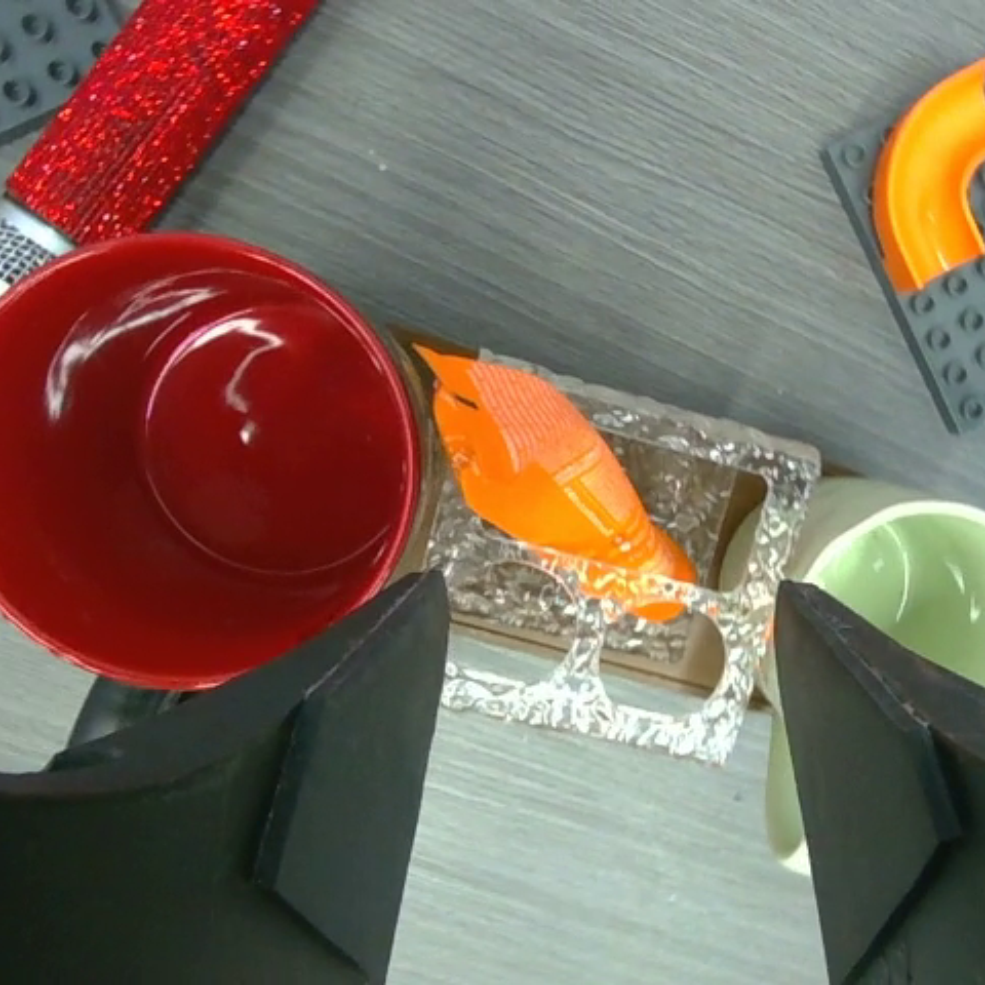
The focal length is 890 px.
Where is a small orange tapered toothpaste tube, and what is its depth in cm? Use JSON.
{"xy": [540, 473], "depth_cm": 21.4}
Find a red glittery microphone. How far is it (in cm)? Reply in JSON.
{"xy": [177, 72], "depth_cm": 28.2}
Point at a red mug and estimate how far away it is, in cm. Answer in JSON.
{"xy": [177, 421], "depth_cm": 29.1}
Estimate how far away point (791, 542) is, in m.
0.252
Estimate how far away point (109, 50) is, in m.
0.279
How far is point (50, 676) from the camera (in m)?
0.329
